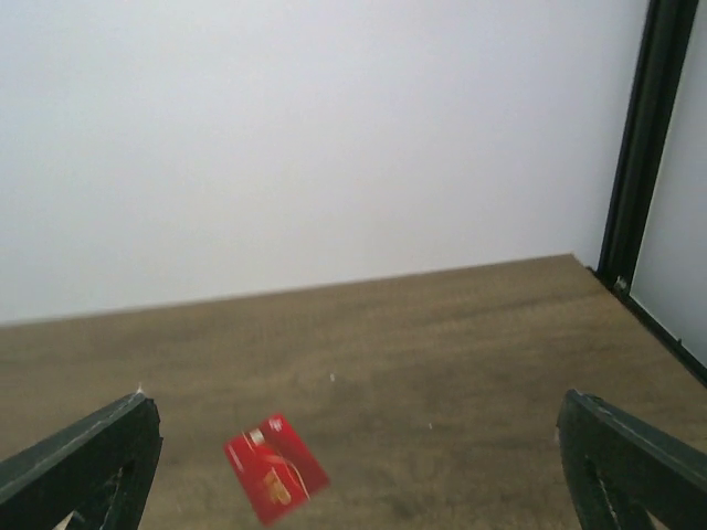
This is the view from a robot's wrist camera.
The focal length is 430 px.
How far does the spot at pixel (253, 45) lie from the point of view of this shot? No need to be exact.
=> 41 cm.
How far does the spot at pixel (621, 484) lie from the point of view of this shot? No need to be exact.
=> 7 cm.
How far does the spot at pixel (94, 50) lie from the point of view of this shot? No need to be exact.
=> 41 cm.
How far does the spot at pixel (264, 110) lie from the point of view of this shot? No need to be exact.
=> 45 cm.
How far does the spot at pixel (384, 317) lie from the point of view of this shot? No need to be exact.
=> 47 cm.
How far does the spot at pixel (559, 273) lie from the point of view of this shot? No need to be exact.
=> 50 cm.
